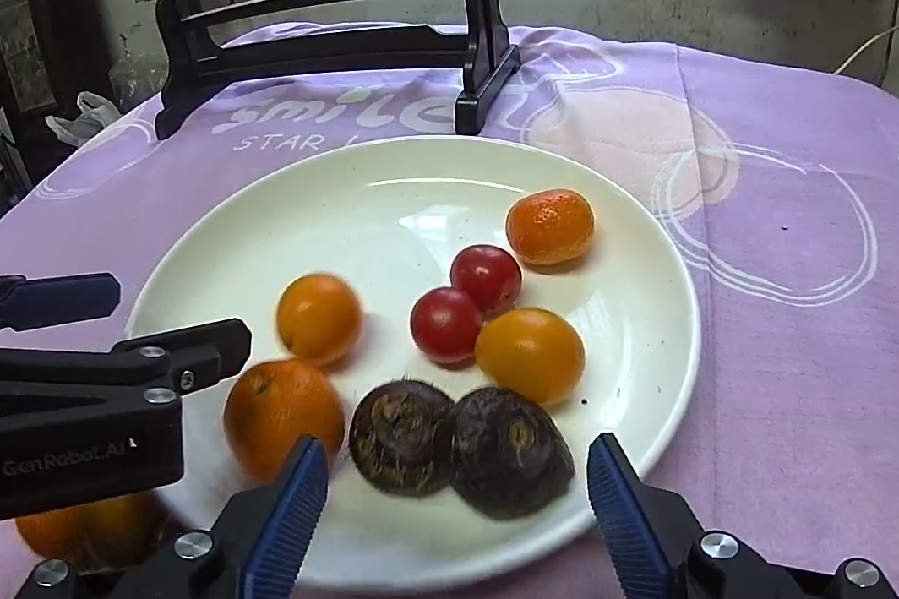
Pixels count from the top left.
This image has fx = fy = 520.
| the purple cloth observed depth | 17.0 centimetres |
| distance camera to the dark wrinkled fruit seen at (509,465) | 15.3 centimetres |
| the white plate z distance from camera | 29.1 centimetres |
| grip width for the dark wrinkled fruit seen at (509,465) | 3.9 centimetres |
